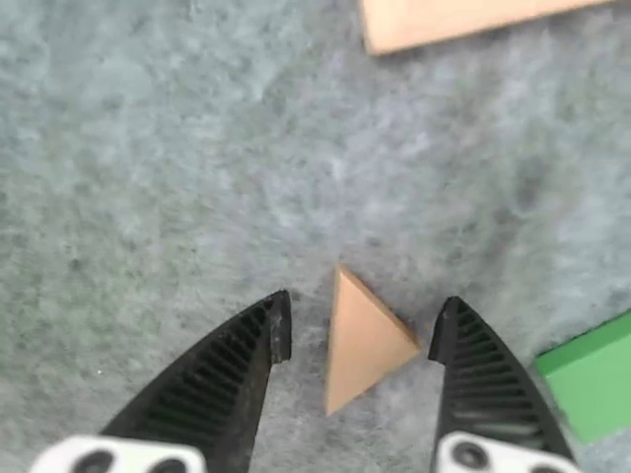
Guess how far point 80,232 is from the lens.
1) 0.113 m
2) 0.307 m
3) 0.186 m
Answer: 1) 0.113 m
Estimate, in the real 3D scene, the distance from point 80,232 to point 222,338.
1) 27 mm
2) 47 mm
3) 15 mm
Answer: 2) 47 mm
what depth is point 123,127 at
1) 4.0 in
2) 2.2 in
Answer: 1) 4.0 in
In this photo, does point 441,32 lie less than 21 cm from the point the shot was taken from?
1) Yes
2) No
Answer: 1) Yes
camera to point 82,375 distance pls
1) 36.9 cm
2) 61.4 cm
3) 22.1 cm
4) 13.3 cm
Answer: 4) 13.3 cm
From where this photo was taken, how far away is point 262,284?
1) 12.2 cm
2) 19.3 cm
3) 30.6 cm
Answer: 1) 12.2 cm
